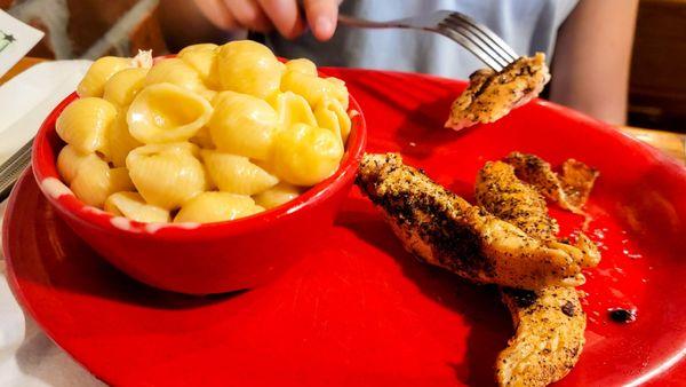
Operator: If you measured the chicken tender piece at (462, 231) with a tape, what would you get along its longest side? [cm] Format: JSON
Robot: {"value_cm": 10}
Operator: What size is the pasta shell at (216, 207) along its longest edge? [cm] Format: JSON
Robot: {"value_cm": 3}
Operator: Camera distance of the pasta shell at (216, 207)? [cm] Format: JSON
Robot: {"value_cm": 32}
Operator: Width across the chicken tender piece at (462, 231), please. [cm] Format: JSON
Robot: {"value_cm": 3}
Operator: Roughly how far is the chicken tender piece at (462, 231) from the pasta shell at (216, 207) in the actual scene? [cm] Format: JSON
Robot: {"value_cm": 10}
